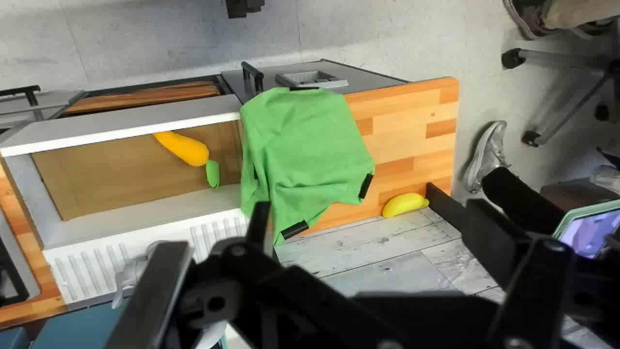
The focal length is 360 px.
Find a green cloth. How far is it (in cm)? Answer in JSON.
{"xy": [310, 145], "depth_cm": 58.9}
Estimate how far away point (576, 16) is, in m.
1.072
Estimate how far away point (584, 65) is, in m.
1.311
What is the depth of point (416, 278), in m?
0.571
